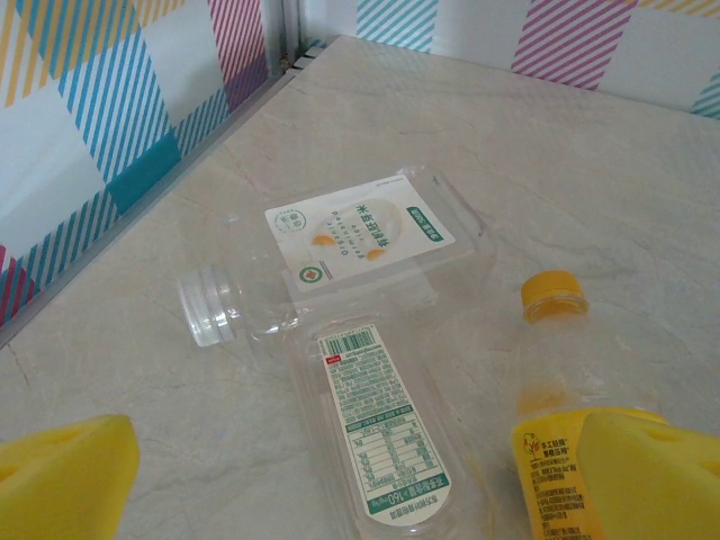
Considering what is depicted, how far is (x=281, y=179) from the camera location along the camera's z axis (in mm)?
340

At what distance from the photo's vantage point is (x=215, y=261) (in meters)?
0.287

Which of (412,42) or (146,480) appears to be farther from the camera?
(412,42)

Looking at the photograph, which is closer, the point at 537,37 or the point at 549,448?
the point at 549,448

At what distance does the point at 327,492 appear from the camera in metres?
0.202

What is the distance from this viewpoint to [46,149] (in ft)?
0.964

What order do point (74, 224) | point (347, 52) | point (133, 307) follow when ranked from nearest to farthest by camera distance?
point (133, 307) → point (74, 224) → point (347, 52)

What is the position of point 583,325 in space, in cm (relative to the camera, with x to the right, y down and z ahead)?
(11.0, 2.6, 21.0)

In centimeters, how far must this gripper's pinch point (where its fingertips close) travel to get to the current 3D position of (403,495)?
7.2

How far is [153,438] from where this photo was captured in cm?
21.5

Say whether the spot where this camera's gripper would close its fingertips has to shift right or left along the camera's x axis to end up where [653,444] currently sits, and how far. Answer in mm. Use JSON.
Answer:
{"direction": "right", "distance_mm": 50}

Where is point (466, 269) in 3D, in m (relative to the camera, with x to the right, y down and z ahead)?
(0.074, -0.001, 0.289)

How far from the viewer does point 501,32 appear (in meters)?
0.440

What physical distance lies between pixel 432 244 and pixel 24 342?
23.3cm

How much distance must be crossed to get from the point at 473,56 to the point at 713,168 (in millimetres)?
246

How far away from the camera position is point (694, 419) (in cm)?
22.9

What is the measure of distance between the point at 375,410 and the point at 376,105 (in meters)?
0.321

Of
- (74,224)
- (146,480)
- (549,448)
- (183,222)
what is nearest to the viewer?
(549,448)

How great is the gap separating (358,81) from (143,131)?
0.679 feet

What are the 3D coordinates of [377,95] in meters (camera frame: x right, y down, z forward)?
(0.023, -0.169, 0.423)

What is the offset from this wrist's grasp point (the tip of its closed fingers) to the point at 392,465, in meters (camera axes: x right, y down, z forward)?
(0.013, 0.033, 0.063)

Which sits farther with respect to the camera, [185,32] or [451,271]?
[185,32]

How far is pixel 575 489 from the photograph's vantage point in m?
0.158

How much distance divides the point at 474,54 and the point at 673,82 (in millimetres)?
189

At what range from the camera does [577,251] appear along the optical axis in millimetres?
302

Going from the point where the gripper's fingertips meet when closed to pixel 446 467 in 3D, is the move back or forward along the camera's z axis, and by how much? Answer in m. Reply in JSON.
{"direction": "forward", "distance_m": 0.063}

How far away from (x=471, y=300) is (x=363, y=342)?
11.2cm
